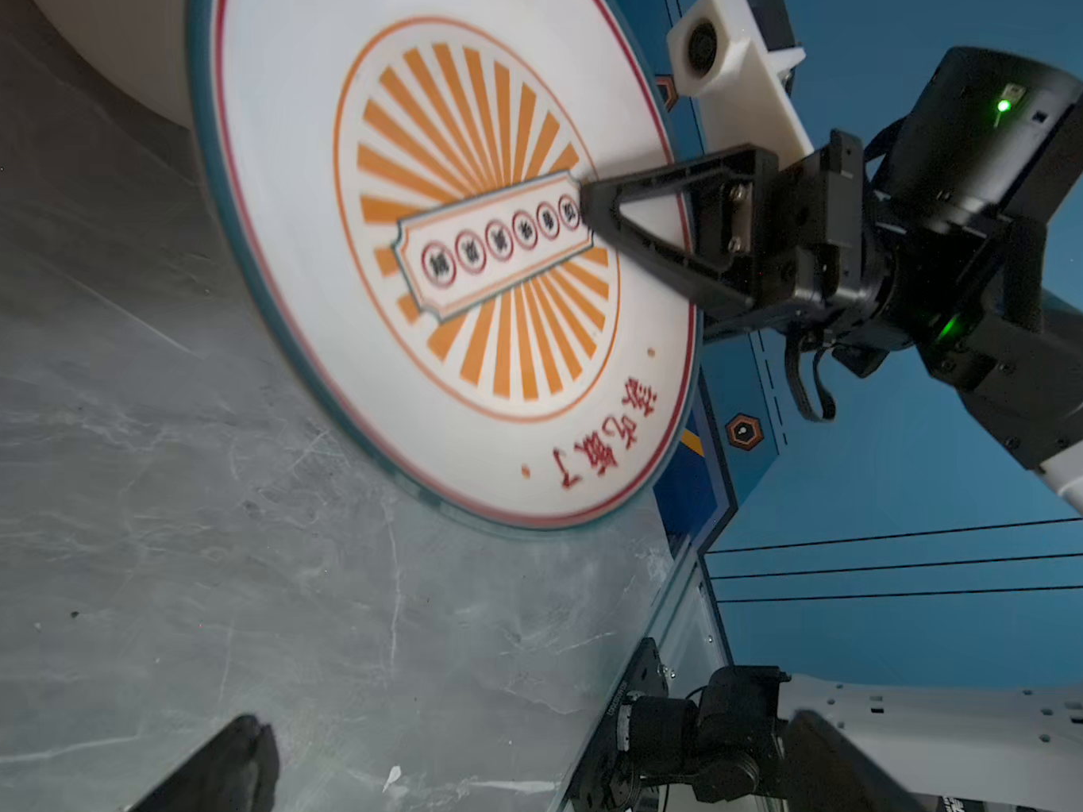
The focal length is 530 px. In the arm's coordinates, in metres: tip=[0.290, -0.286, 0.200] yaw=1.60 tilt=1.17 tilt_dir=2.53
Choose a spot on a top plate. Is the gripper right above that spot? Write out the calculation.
Top plate: pixel (412, 109)
Going straight down, the gripper lands at: (98, 705)
Offset right in the image ≈ -0.012 m (as if seen from straight overhead; perspective puts the point's pixel right of the landing spot)
Offset up in the image ≈ 0.153 m
Image right, in the arm's axes = (cos(yaw), sin(yaw)) = (cos(1.60), sin(1.60)) = (-0.029, 1.000)
Image up, in the arm's axes = (-sin(yaw), cos(yaw)) = (-1.000, -0.029)
Move = offset right · image right + offset up · image up = -0.012 · (-0.029, 1.000) + 0.153 · (-1.000, -0.029) = (-0.153, -0.016) m
Goal = tip + move = (0.290, -0.286) + (-0.153, -0.016) = (0.137, -0.302) m
Length of the move = √((-0.153)² + (-0.016)²) = 0.154 m
Lined up (within 0.02 m)? 0.154 ≥ 0.02, so no
